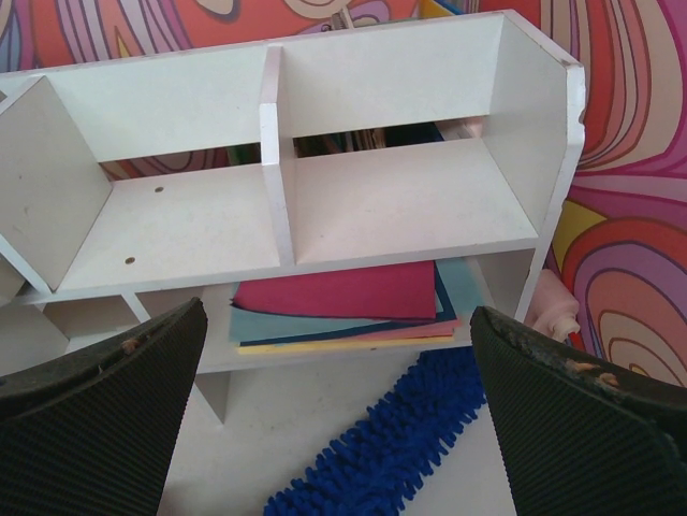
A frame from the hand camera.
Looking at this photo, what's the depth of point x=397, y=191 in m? 0.365 metres
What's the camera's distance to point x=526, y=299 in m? 0.363 metres
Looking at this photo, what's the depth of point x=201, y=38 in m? 0.599 metres
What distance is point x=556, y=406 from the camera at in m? 0.091 metres
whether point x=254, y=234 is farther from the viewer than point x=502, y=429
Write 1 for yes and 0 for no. 1
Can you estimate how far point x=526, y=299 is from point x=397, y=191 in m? 0.144 metres
